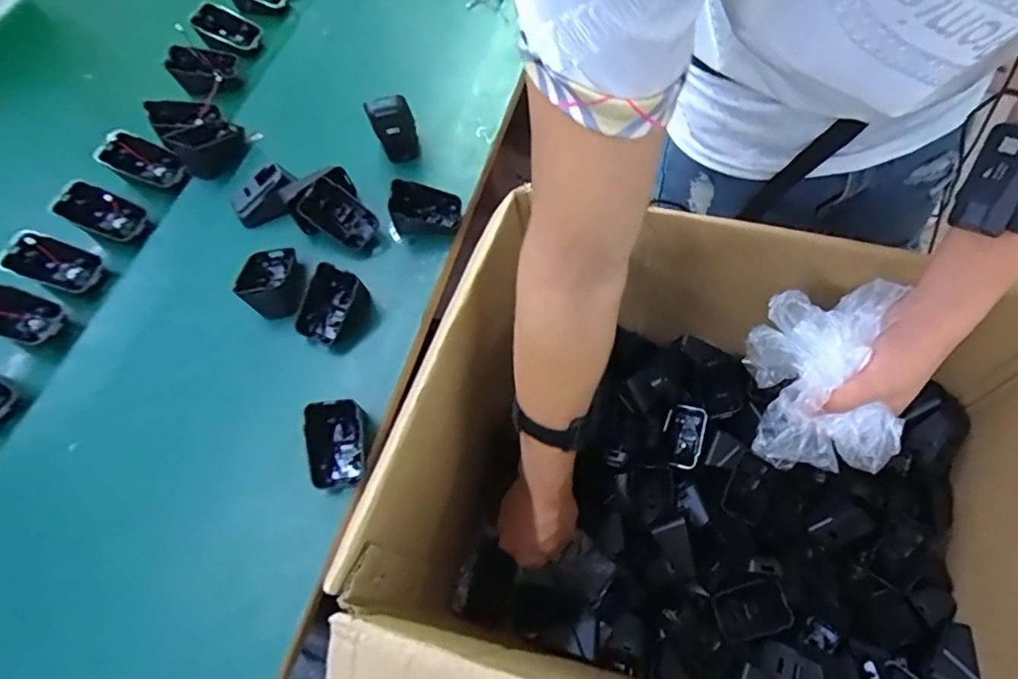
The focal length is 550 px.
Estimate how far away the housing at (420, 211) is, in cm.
56.2
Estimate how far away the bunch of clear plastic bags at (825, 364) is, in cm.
44.4
